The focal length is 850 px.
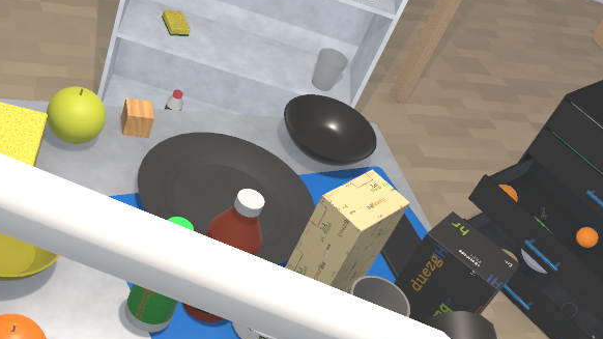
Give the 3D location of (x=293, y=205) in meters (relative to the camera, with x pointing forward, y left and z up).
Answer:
(1.180, 0.011, -0.050)

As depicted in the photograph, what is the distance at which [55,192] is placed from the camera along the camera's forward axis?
0.544m

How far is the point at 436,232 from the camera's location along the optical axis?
100.1cm

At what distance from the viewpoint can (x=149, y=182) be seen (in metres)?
1.109

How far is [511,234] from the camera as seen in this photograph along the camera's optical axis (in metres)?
2.474

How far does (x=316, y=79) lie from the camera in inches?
98.08

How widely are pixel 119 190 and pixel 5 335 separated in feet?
1.068

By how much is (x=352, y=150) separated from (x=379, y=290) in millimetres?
356

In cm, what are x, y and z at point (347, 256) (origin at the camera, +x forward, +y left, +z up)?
(97.6, -5.3, -10.0)

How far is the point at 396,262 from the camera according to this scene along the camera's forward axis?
1.172 m

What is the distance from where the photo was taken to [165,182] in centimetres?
112.7

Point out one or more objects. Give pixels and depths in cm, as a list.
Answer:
- plate (214,181): 116.9 cm
- bowl (328,130): 134.7 cm
- box (454,271): 99.1 cm

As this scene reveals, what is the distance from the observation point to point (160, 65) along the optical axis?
269.4 cm

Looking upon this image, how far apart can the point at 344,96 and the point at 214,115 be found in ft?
4.177
